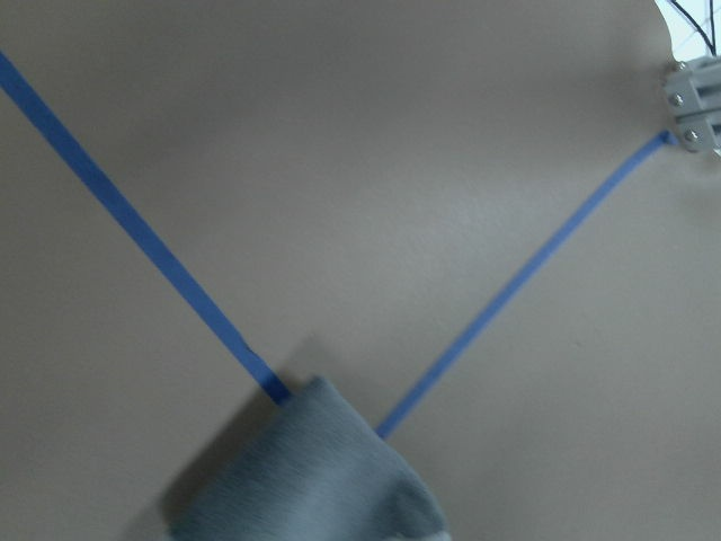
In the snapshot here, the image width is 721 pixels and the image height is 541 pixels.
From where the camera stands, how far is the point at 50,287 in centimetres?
23.9

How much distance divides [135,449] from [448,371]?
0.188m

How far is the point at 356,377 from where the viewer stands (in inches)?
12.17

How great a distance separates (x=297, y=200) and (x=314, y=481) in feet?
0.499

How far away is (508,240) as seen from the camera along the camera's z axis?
1.164 ft

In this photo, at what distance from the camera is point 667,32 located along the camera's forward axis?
0.416 metres

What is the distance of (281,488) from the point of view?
0.888 feet

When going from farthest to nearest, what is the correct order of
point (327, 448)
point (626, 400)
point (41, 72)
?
point (626, 400) → point (327, 448) → point (41, 72)

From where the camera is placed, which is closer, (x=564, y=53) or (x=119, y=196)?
(x=119, y=196)

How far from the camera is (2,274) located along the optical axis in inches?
9.06

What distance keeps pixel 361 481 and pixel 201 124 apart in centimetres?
21.0

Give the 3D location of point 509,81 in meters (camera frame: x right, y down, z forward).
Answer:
(0.100, -0.128, 0.349)

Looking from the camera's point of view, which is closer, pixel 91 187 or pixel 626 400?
pixel 91 187

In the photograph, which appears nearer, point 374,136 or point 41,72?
point 41,72

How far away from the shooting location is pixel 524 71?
0.354 metres

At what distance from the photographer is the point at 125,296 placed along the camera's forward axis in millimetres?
253

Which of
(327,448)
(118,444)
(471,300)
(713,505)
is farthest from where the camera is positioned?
(713,505)

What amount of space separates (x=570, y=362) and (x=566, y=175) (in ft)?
0.448

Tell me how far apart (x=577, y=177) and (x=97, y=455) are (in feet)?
1.145

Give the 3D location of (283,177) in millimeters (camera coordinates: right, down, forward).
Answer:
(-42, -52, 284)

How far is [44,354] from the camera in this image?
0.239 metres

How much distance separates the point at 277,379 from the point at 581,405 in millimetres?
240

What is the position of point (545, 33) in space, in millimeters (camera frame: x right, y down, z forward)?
(128, -165, 360)
